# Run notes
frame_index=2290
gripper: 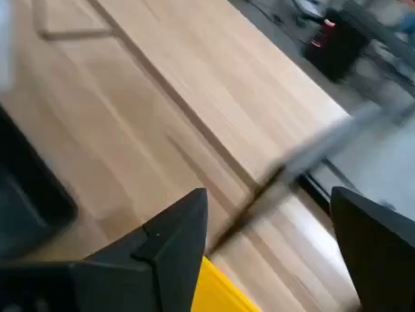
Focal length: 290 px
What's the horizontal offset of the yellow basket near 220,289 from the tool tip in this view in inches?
That's 1.3 inches to the left.

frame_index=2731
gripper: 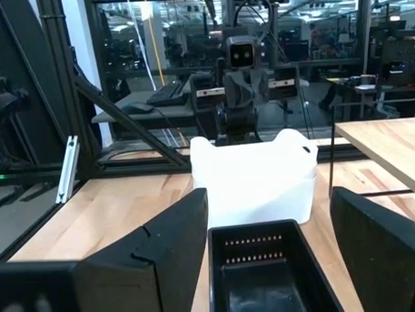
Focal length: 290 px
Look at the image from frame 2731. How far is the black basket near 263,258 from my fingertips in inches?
It's 11.9 inches.

